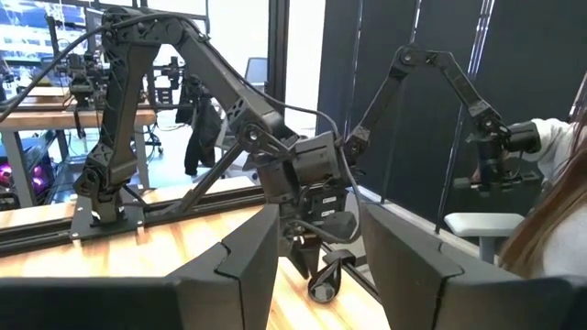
Is pixel (80, 71) in front of pixel (154, 169), as seen from the camera?
=> Yes.
Check if pixel (388, 165) is closer to camera than pixel (403, 276).
=> No.
Check which of pixel (123, 37) and pixel (412, 192) is farther from the camera.
=> Pixel (412, 192).
How far is pixel (421, 23) from me, looking through this camera in m?
=> 2.05 metres.
Pixel (123, 37) to pixel (412, 192), how far in m?
=> 2.30 metres.
